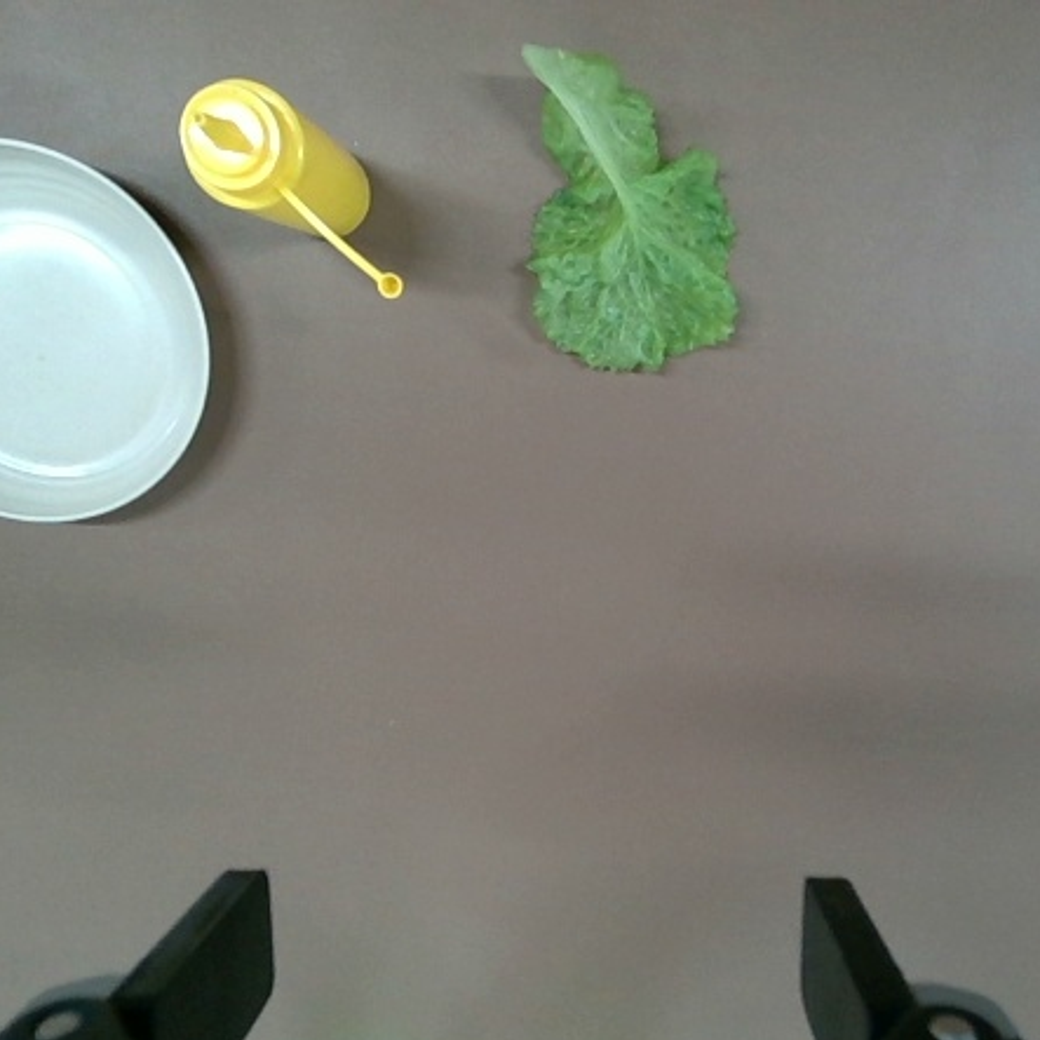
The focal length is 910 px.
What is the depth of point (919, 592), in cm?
55.8
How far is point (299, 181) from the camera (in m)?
0.370
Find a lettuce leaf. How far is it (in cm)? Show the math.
Location: (632, 240)
Endpoints: (628, 90), (634, 369)
Size in pixels = sqrt((634 - 628)**2 + (369 - 90)**2) = 279 px
Physical size ~ 14.1 cm
Depth = focal length * physical size / size in pixels = 910 * 14.1 / 279 = 46.0 cm
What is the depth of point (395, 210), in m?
0.492
